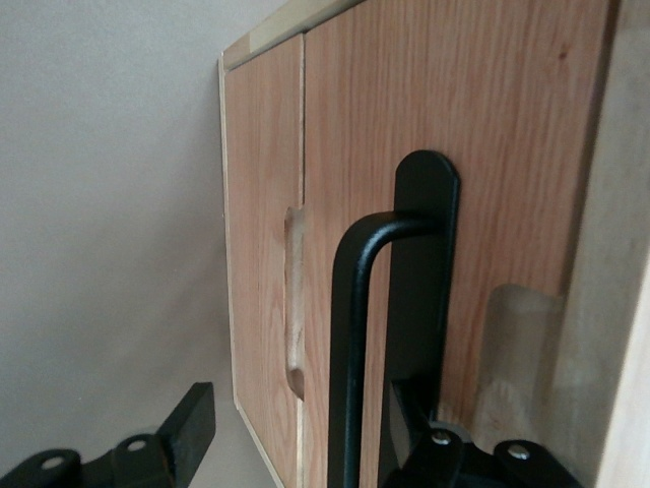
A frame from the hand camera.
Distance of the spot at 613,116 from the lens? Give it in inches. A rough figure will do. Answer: 3in.
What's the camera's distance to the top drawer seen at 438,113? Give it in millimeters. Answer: Around 128mm.
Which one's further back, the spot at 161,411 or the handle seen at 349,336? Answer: The spot at 161,411 is the farther one.
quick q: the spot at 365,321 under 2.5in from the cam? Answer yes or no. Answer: no
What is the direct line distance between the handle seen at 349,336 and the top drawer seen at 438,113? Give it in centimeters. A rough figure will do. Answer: It comes to 8cm.
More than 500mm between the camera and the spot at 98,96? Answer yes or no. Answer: no
